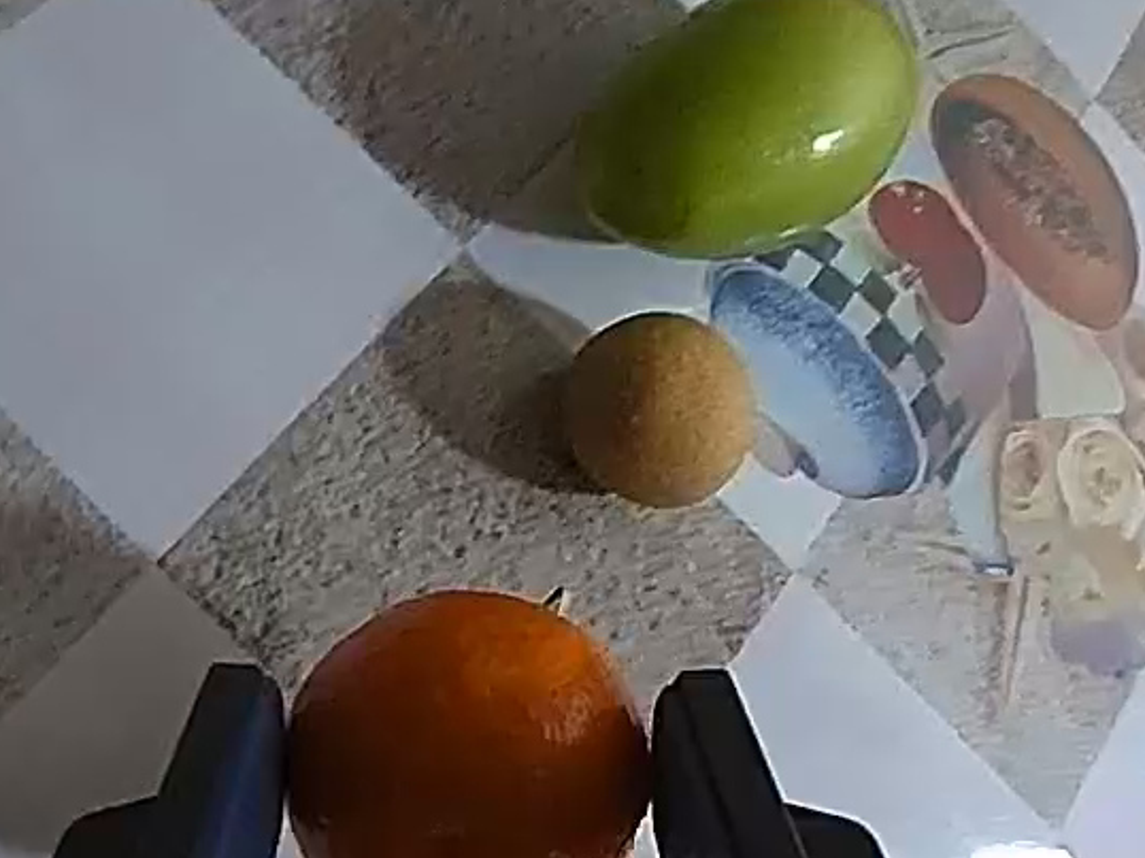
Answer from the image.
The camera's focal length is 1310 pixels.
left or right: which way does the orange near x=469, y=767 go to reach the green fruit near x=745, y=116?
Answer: right
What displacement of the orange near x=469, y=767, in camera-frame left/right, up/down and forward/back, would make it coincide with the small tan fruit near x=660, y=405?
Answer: right: 0.9 in, then up: 1.2 in, then forward: 1.9 in
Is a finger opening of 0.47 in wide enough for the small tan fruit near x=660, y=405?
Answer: nope
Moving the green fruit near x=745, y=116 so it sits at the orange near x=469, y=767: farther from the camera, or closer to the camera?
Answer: closer
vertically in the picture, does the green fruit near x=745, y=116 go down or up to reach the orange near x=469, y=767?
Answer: down
